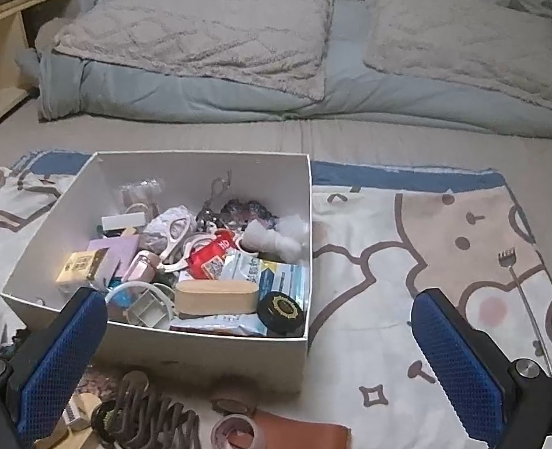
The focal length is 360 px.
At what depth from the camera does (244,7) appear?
79.5cm

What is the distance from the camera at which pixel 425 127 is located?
0.760 metres

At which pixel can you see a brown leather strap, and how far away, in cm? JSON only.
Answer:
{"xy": [304, 441], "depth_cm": 28.6}

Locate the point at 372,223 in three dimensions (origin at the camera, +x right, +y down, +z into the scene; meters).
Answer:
(0.139, 0.000, 0.506)

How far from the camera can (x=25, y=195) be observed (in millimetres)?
519

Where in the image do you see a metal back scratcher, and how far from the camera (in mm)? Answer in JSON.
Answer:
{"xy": [530, 312], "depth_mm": 376}

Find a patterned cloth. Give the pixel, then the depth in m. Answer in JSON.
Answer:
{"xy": [433, 253], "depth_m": 0.472}

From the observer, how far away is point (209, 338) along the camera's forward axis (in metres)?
0.264

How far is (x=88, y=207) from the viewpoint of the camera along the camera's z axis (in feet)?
1.479

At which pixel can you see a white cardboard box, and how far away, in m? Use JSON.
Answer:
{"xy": [199, 355], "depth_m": 0.289}

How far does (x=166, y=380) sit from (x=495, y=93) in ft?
2.896

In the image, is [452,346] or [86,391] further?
[86,391]

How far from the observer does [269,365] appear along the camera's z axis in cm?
29.3

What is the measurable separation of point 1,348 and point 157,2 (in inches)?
33.90

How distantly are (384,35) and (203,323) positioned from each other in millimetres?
769

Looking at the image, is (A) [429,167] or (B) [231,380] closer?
(B) [231,380]

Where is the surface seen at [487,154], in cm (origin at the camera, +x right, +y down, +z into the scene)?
(45.8, -13.9, 67.0)

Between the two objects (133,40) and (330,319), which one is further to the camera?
(133,40)

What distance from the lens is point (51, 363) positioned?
7.1 cm

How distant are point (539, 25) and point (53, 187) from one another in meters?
1.309

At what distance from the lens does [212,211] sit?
0.488 meters

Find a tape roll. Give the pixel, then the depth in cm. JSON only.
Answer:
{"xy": [237, 437], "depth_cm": 29.5}
